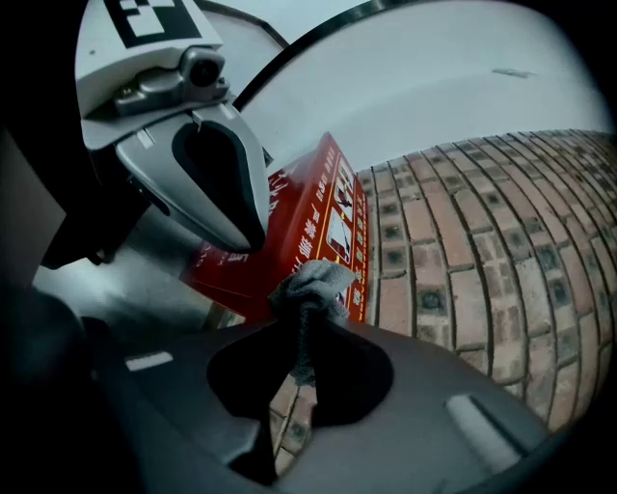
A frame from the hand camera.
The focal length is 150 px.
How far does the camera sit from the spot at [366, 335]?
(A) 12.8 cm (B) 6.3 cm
B
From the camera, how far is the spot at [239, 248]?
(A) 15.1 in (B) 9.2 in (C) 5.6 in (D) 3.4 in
D
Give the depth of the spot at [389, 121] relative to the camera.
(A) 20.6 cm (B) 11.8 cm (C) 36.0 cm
C
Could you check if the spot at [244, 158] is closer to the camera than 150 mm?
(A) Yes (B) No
A
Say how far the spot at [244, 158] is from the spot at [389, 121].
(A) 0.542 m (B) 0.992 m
A
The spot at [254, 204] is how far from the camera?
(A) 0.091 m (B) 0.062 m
A
